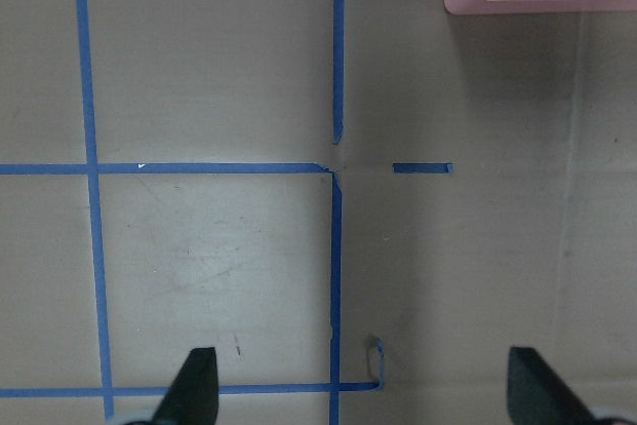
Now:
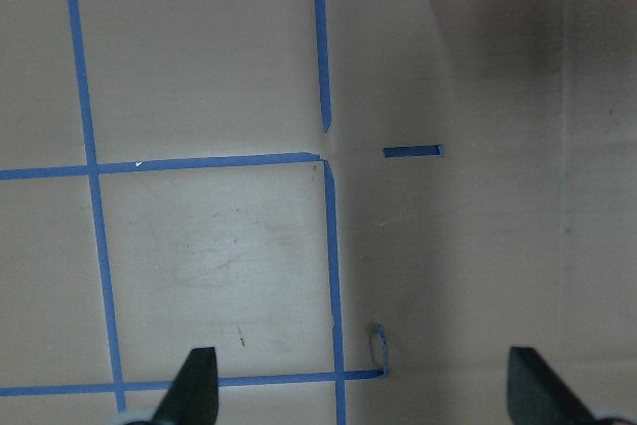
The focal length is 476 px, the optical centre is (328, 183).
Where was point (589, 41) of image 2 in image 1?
[600, 70]
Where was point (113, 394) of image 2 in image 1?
[101, 399]
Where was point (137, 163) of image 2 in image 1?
[140, 165]
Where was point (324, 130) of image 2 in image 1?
[335, 142]
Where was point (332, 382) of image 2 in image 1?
[327, 393]
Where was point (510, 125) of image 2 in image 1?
[518, 148]
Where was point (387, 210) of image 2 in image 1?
[392, 226]
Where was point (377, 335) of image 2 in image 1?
[375, 348]
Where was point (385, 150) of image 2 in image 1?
[394, 165]
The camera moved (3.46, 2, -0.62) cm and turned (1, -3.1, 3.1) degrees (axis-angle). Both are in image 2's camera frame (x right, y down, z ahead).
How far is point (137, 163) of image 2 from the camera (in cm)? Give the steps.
In image 1: (140, 165)
Lens distortion: small
Without the rotation = (140, 165) rotated by (-1, 3.1, -3.1) degrees = (169, 183)
Parallax in x = 169 - 137 = 32 px
Pixels from centre = 169 - 328 = -159 px
Depth = (focal length × move right - pixels from centre × move ahead) / parallax = (476 × 3.46 - (-159) × (-0.62)) / 32 = (1646.96 - 98.58) / 32 = 1548.38 / 32 = 48.4 cm
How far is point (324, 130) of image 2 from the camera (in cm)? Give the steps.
In image 1: (335, 142)
Lens distortion: small
Without the rotation = (335, 142) rotated by (-1, 3.1, -3.1) degrees = (359, 149)
Parallax in x = 359 - 324 = 35 px
Pixels from centre = 359 - 328 = 31 px
Depth = (focal length × move right - pixels from centre × move ahead) / parallax = (476 × 3.46 - 31 × (-0.62)) / 35 = (1646.96 - (-19.22)) / 35 = 1666.18 / 35 = 47.6 cm
